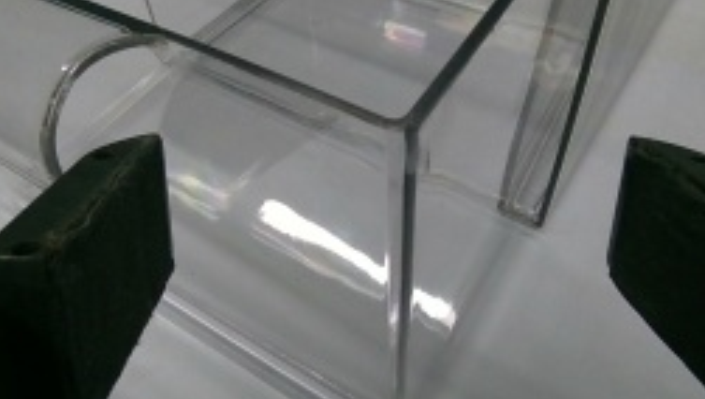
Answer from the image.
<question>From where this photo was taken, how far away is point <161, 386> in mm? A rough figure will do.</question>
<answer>The depth is 155mm.</answer>
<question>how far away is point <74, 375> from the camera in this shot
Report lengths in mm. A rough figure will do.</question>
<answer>The depth is 69mm.</answer>
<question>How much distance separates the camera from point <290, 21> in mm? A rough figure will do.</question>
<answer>That's 247mm.</answer>
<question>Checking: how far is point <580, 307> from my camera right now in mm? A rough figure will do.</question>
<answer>Looks like 163mm.</answer>
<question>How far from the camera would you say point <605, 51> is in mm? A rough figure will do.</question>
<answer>Roughly 144mm.</answer>
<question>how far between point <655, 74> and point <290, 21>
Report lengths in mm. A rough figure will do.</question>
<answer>roughly 141mm</answer>
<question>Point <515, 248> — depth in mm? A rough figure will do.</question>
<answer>Approximately 175mm.</answer>
